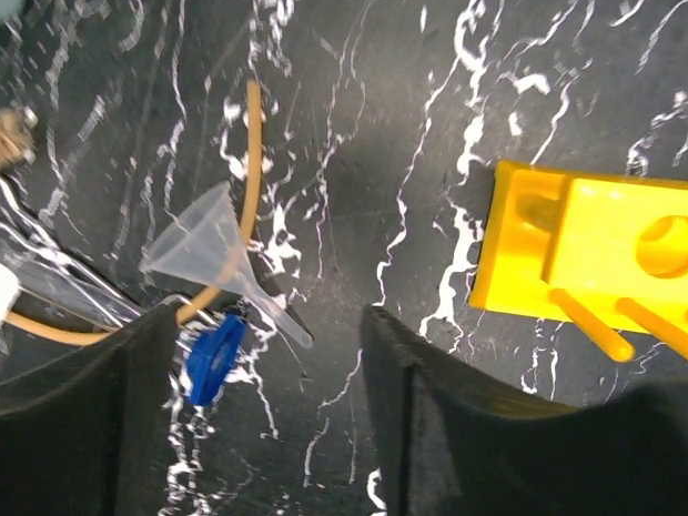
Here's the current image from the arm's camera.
Q: If a marble started at the tan rubber tube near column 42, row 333 and rolled straight toward the left edge of the photo, would it cross the photo's centre line?
A: No.
Q: Were the tan rubber tube exchanged with an item placed at the very middle of the picture, in which direction, left or right, would the tan rubber tube be carried?
A: Right.
